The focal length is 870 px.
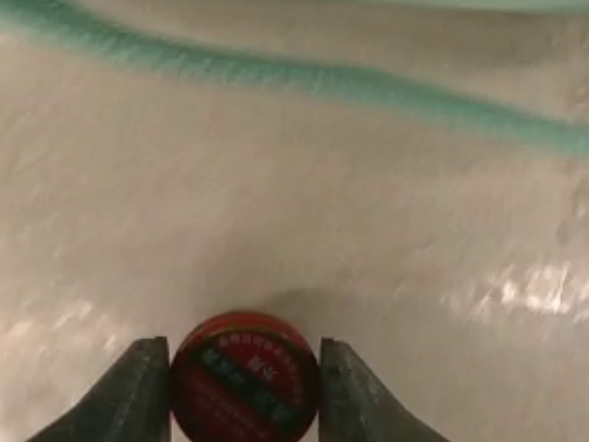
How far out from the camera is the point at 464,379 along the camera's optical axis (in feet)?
0.548

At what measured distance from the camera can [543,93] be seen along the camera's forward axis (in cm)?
15.6

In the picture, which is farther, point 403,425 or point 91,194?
point 91,194

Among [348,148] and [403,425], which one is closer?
[403,425]

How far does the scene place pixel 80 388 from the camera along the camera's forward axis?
0.170 m

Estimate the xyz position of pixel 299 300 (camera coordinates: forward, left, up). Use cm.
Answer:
(16.5, -0.1, -1.5)

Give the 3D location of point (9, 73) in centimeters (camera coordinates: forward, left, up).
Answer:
(15.9, 5.3, 2.7)

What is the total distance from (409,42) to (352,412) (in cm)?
7.4

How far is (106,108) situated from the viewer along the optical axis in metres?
0.159

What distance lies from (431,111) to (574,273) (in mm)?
40

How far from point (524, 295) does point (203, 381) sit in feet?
0.205

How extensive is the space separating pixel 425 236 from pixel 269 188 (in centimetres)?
3.0

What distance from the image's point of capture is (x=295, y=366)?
0.147m

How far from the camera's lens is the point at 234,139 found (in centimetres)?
15.9

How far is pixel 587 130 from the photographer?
156 millimetres

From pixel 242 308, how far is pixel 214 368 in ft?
0.074

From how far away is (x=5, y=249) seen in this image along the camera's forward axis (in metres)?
0.165

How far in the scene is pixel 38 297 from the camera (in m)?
0.167

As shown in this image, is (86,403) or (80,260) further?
(80,260)

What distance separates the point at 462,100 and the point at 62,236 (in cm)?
7.9

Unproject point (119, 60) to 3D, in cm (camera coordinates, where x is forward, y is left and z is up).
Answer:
(15.5, 3.1, 2.9)
